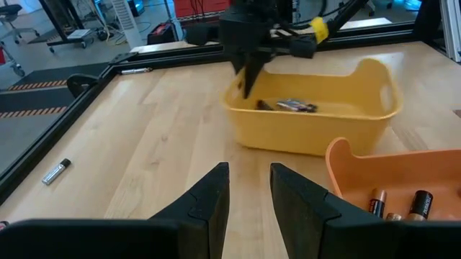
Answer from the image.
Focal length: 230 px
Operator: Which way, right or left, should you tell someone standing in front of the camera and facing it to turn so the small dark battery at pixel (x=423, y=198) is straight ahead?
(A) right
(B) left
Robot: B
Operator: Imagine arms parked at each side of the frame. Which arm, left or right, would need to stretch less to reach the orange tray at pixel (x=405, y=173)?
(A) right
(B) left
Robot: A
Operator: To back off from the small dark battery at pixel (x=423, y=198), should the gripper head right or left in the camera's view?
(A) left
(B) right
Robot: A
